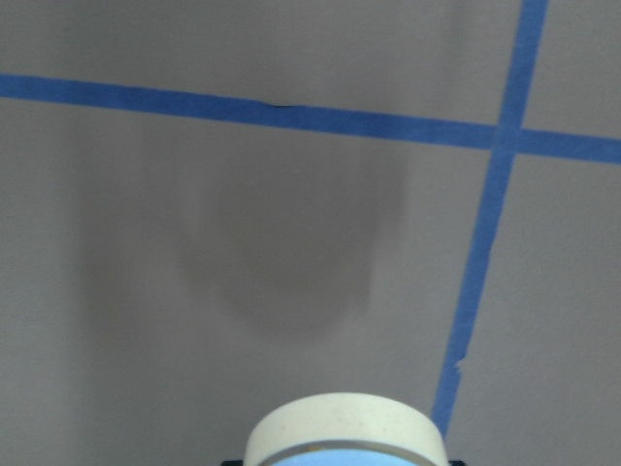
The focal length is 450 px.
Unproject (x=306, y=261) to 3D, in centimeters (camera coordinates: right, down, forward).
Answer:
(-0.2, 1.3, 22.3)

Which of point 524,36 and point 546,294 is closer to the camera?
point 524,36

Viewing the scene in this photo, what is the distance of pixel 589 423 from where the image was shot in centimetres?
23.5

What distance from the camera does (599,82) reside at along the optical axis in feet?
0.630

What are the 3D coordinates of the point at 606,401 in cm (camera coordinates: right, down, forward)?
(15.3, 8.6, 23.1)

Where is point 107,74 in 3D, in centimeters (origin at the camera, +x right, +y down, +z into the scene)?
(-9.3, -7.3, 20.5)

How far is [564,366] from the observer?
22.7cm

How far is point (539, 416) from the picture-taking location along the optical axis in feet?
0.773

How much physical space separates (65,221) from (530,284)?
0.231 metres

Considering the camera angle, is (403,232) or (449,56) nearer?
(449,56)

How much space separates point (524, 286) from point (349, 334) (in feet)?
0.290

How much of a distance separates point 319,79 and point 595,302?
0.555ft

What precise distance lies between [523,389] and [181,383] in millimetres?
181

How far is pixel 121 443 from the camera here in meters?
0.257

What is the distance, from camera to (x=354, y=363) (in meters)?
0.236

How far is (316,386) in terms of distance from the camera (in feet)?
0.794

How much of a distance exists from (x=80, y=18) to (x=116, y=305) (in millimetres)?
138

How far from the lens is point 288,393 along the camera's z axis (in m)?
0.244

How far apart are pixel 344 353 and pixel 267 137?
11.7 centimetres

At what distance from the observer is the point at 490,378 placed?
232mm
